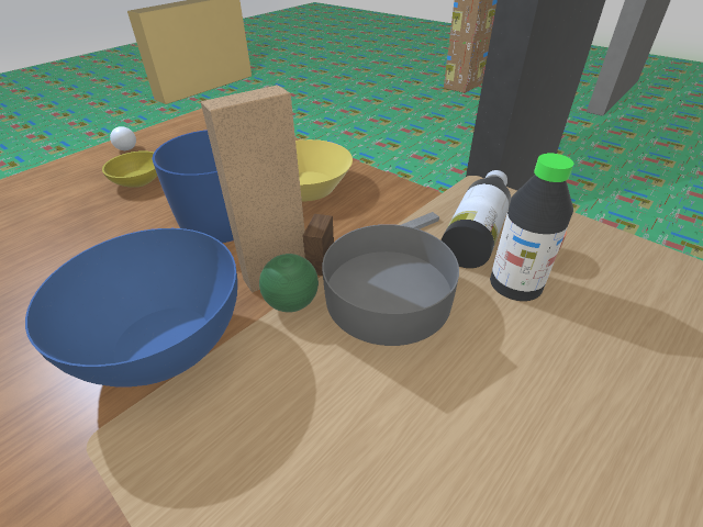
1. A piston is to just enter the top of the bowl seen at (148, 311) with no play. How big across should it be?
16.5 centimetres
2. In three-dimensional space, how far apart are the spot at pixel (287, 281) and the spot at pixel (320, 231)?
8.0 centimetres
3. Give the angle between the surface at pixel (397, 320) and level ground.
90°
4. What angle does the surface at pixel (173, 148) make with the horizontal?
89°
